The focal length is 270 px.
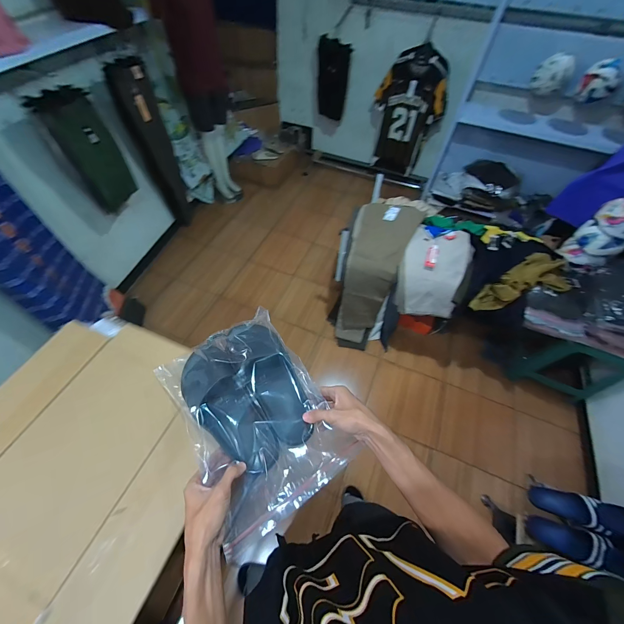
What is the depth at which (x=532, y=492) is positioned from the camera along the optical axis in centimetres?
101.1

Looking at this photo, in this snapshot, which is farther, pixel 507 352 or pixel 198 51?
pixel 198 51

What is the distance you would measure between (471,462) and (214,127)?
2.87m

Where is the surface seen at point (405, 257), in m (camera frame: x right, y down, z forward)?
(0.484, -0.283, 1.405)

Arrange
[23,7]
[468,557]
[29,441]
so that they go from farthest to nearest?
[23,7] > [29,441] > [468,557]

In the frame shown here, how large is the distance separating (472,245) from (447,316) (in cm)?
39.4

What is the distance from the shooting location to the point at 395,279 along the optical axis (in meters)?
1.44

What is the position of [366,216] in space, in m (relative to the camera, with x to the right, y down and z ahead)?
(0.318, -0.553, 1.563)

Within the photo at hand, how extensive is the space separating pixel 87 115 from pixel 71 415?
1543mm

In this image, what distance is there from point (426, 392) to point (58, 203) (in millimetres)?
2328

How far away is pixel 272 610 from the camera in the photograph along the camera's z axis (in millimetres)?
407

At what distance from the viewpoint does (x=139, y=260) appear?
201.2 centimetres

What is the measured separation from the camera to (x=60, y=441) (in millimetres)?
568

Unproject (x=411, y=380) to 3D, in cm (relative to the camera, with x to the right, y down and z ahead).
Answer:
(57.9, 39.6, 157.3)

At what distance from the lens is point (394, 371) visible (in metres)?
1.60

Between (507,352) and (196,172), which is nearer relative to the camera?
(507,352)

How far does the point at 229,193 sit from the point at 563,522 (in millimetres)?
2965

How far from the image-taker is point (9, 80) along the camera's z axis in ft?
3.95

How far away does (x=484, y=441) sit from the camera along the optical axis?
144.2 centimetres

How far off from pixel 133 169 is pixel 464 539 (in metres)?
2.32

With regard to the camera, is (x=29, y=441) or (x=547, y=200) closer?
(x=29, y=441)

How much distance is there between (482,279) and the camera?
135.4cm

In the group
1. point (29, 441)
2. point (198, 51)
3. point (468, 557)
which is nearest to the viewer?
point (468, 557)
